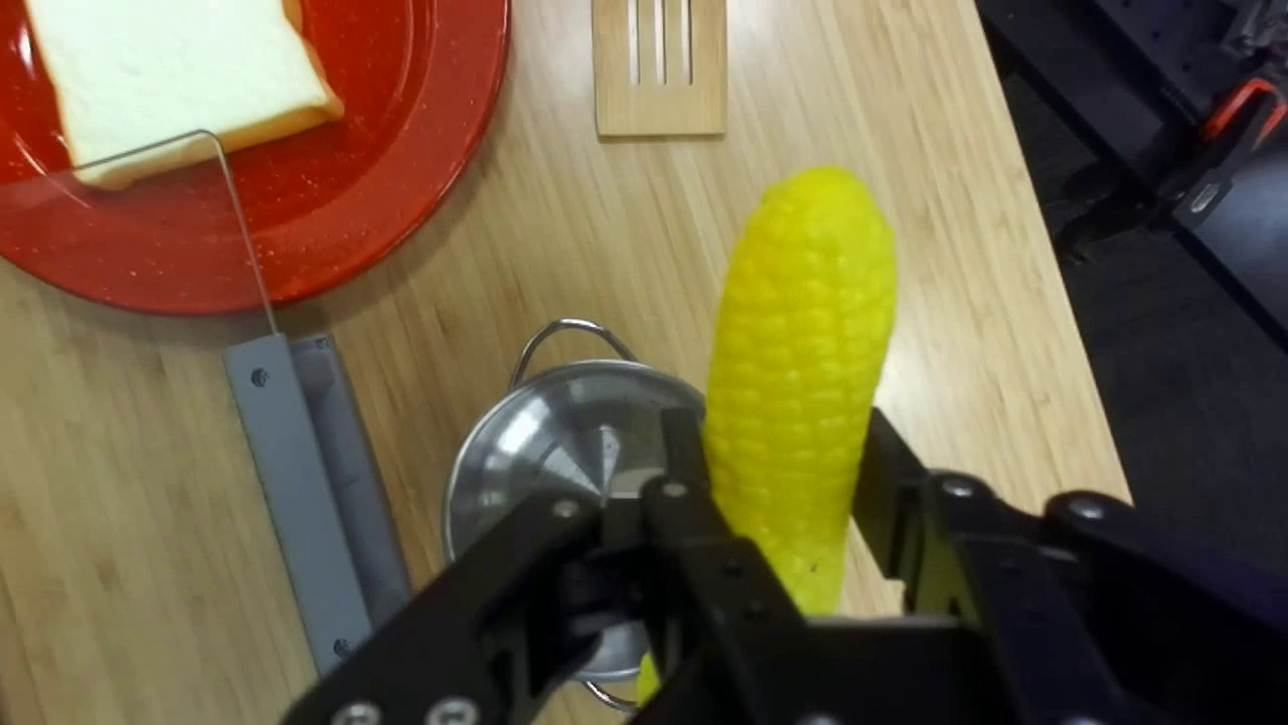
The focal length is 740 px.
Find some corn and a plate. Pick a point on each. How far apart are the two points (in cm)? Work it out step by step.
Corn: at (800, 372), depth ≈ 14.0 cm
Plate: at (404, 162), depth ≈ 30.8 cm
Gap in the image plane ≈ 15.6 cm
Depth gap = 30.8 − 14.0 = 16.8 cm
Distance = √(gap in the image plane² + depth gap²) = √(15.6² + 16.8²) = 22.9 cm
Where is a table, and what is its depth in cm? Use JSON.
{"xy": [565, 232], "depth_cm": 32.5}
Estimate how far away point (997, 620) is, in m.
0.088
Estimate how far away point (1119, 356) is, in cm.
124.0
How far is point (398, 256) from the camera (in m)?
0.323
